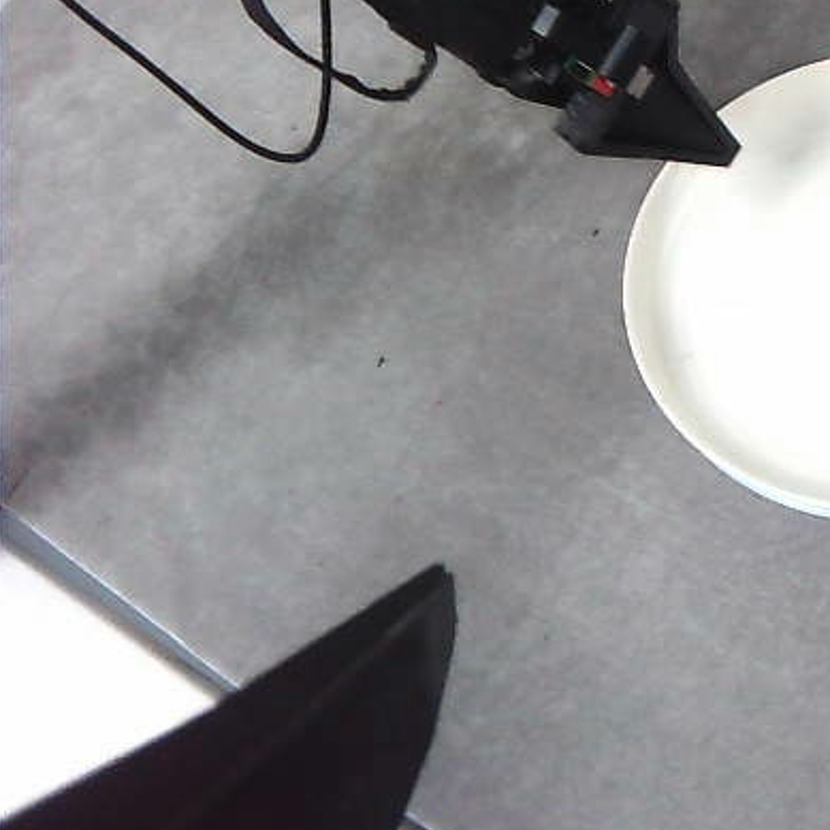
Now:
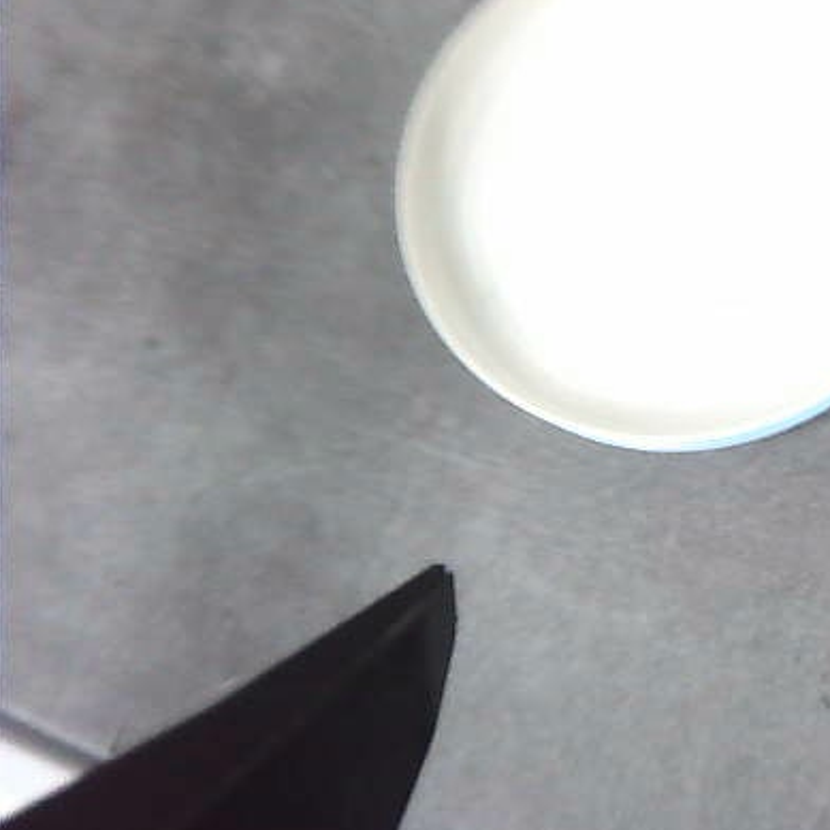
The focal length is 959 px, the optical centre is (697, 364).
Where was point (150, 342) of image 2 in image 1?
[380, 359]
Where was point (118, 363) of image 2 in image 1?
[350, 373]
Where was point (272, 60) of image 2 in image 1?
[518, 136]
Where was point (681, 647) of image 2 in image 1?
[820, 706]
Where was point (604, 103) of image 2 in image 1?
[809, 205]
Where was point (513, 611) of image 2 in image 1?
[666, 646]
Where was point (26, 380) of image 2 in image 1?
[268, 377]
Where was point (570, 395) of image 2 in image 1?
[746, 457]
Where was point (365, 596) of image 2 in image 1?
[535, 610]
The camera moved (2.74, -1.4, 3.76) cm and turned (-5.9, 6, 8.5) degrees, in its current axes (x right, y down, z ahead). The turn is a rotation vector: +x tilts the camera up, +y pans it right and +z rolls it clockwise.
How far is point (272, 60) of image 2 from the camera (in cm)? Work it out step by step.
In image 1: (518, 136)
Lens distortion: small
With the camera's turn undone = (518, 136) rotated by (5.9, -6, -8.5) degrees = (363, 60)
Disparity in x = 363 - 272 = 91 px
Pixels from centre = 363 - 697 = -334 px
Depth = (focal length × move right - pixels from centre × move ahead) / disparity = (959 × 2.74 - (-334) × 3.76) / 91 = (2627.66 - (-1255.84)) / 91 = 3883.5 / 91 = 42.7 cm
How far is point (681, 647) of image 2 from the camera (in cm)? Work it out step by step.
In image 1: (820, 706)
Lens distortion: small
With the camera's turn undone = (820, 706) rotated by (5.9, -6, -8.5) degrees = (757, 582)
Disparity in x = 757 - 681 = 76 px
Pixels from centre = 757 - 697 = 60 px
Depth = (focal length × move right - pixels from centre × move ahead) / disparity = (959 × 2.74 - 60 × 3.76) / 76 = (2627.66 - 225.6) / 76 = 2402.06 / 76 = 31.6 cm
